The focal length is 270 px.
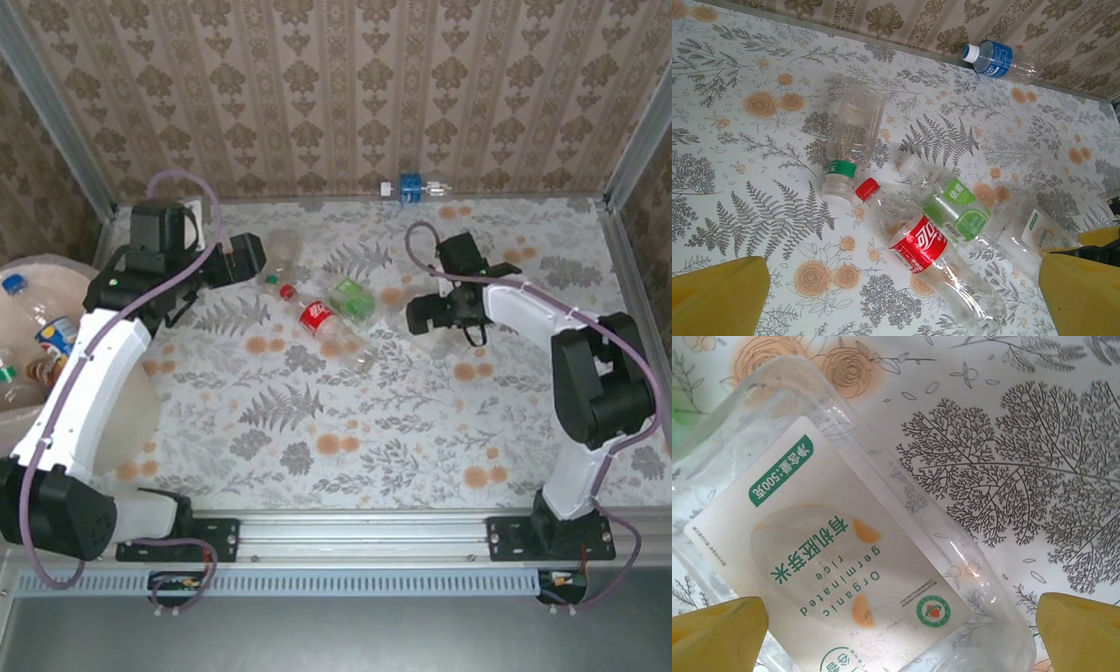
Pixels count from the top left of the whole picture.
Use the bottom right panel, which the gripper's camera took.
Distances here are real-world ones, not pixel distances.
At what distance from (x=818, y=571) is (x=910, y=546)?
1.28 inches

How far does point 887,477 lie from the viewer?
0.141 metres

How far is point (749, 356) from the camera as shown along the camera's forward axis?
144 millimetres

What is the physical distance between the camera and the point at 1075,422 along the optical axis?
0.430 feet

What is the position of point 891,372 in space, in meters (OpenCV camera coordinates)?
(-0.003, -0.066, 0.138)

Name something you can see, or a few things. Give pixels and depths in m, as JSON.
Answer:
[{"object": "white-label bottle", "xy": [833, 546], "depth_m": 0.093}]

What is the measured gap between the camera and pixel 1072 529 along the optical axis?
0.134 meters

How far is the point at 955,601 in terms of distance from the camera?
9.1cm

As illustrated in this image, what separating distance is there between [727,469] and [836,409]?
68mm

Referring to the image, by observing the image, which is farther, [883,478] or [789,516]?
[883,478]

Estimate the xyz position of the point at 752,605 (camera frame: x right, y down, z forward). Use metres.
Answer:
(-0.046, 0.033, 0.086)

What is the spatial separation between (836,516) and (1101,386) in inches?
5.42

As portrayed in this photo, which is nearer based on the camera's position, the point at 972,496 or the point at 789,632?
the point at 789,632

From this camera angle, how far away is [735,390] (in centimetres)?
14.5

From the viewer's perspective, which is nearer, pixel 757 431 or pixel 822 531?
pixel 822 531

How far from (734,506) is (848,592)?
4.9 centimetres

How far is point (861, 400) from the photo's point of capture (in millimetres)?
140

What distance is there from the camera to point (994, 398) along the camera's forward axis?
13.4cm
